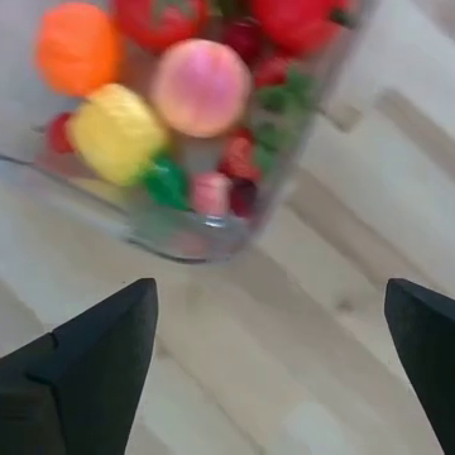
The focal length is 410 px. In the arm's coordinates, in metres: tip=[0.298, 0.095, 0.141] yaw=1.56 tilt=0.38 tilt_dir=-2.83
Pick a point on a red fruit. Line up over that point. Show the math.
Red fruit: at (60, 144)
Going straight down, the gripper lands at: (291, 255)
Error right in the image ~ -0.138 m
Error up in the image ~ 0.067 m
Image right, in the arm's axes = (cos(yaw), sin(yaw)) = (cos(1.56), sin(1.56)) = (0.011, 1.000)
Image up, in the arm's axes = (-sin(yaw), cos(yaw)) = (-1.000, 0.011)
Move = error right * image right + error up * image up = -0.138 * (0.011, 1.000) + 0.067 * (-1.000, 0.011) = (-0.069, -0.137) m
Goal = tip + move = (0.298, 0.095) + (-0.069, -0.137) = (0.229, -0.042) m
Distance to move = sqrt((-0.069)**2 + (-0.137)**2) = 0.153 m
Already lined up (within 0.02 m)? 0.153 >= 0.02, so no
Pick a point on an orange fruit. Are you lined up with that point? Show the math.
Orange fruit: at (78, 46)
Going straight down, the gripper lands at: (291, 255)
Error right in the image ~ -0.113 m
Error up in the image ~ 0.115 m
Image right, in the arm's axes = (cos(yaw), sin(yaw)) = (cos(1.56), sin(1.56)) = (0.011, 1.000)
Image up, in the arm's axes = (-sin(yaw), cos(yaw)) = (-1.000, 0.011)
Move = error right * image right + error up * image up = -0.113 * (0.011, 1.000) + 0.115 * (-1.000, 0.011) = (-0.116, -0.112) m
Goal = tip + move = (0.298, 0.095) + (-0.116, -0.112) = (0.182, -0.017) m
Distance to move = sqrt((-0.116)**2 + (-0.112)**2) = 0.161 m
Lined up (within 0.02 m)? 0.161 >= 0.02, so no
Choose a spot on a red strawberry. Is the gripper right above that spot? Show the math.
Red strawberry: at (236, 164)
Going straight down, the gripper lands at: (291, 255)
Error right in the image ~ -0.031 m
Error up in the image ~ 0.053 m
Image right, in the arm's axes = (cos(yaw), sin(yaw)) = (cos(1.56), sin(1.56)) = (0.011, 1.000)
Image up, in the arm's axes = (-sin(yaw), cos(yaw)) = (-1.000, 0.011)
Move = error right * image right + error up * image up = -0.031 * (0.011, 1.000) + 0.053 * (-1.000, 0.011) = (-0.053, -0.030) m
Goal = tip + move = (0.298, 0.095) + (-0.053, -0.030) = (0.245, 0.065) m
Distance to move = sqrt((-0.053)**2 + (-0.030)**2) = 0.061 m
Lined up (within 0.02 m)? 0.061 >= 0.02, so no
